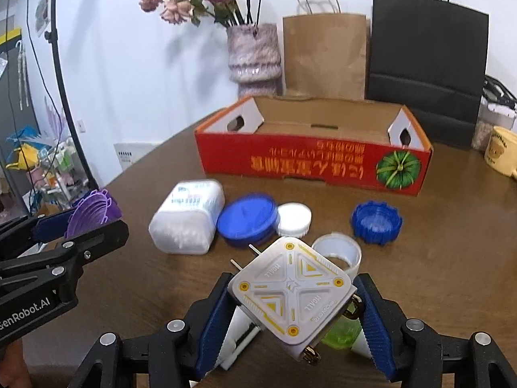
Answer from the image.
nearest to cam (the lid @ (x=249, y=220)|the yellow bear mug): the lid
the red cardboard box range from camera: 11 inches
